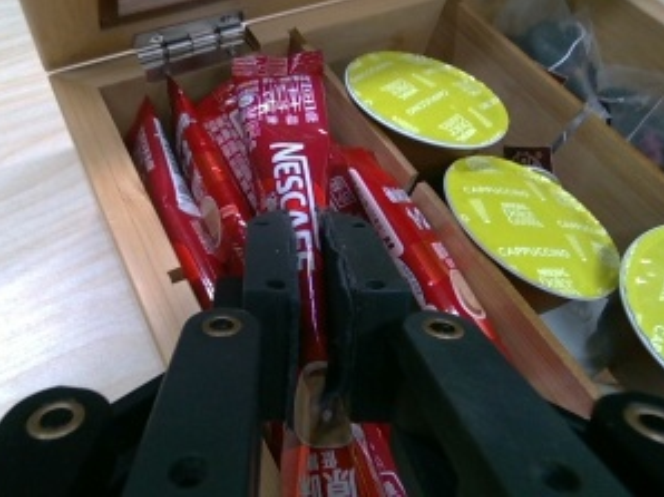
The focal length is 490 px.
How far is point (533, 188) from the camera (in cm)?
14.2
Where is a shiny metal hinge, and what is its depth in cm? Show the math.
Position in the image: (183, 45)
Endpoints: (139, 58), (245, 31)
Size in pixels = √((245 − 139)² + (58 − 31)²) = 109 px
Physical size ≈ 3.6 cm
Depth = focal length × physical size ÷ size in pixels = 490 × 3.6 ÷ 109 = 16.2 cm
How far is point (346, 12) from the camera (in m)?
0.170
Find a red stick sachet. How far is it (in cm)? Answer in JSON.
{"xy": [217, 192], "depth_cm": 13.2}
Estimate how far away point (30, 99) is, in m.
0.242
